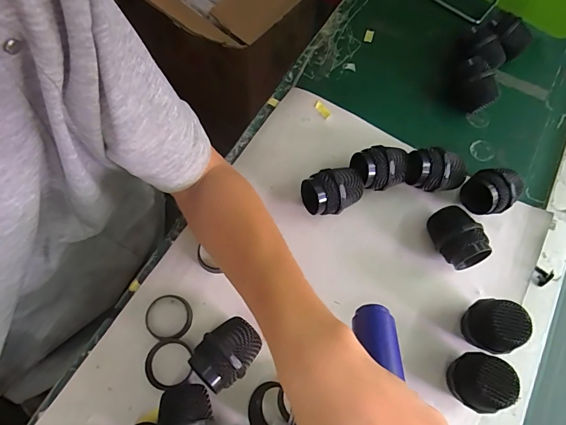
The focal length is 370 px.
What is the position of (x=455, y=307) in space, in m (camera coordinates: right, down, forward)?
(0.178, 0.098, 0.384)

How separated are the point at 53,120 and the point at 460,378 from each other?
1.255 ft

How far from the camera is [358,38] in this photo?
0.537 meters

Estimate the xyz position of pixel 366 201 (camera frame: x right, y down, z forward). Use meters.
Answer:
(0.095, -0.012, 0.423)

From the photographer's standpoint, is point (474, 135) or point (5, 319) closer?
point (5, 319)

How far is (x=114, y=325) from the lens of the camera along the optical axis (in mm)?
365

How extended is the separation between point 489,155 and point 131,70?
1.350 feet

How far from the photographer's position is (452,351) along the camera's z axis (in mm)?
366

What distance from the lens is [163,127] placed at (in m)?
0.293

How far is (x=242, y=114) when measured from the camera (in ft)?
3.258

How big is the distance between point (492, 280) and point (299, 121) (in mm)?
280

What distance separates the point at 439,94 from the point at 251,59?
529 millimetres

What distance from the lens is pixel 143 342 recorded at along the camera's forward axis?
36.2 centimetres

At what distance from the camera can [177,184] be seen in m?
0.323

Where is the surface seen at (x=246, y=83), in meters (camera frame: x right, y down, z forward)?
(-0.092, -0.321, 0.932)

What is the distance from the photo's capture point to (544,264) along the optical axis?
0.403 m

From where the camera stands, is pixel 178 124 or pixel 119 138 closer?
pixel 119 138

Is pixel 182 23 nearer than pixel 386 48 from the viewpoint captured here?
No

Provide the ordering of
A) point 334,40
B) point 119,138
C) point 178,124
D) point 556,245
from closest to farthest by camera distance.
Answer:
1. point 119,138
2. point 178,124
3. point 556,245
4. point 334,40

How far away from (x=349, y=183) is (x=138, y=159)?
0.681ft

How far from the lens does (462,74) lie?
453mm

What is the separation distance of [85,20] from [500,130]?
0.462 m

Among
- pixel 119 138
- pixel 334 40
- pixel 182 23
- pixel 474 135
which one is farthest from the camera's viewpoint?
pixel 182 23
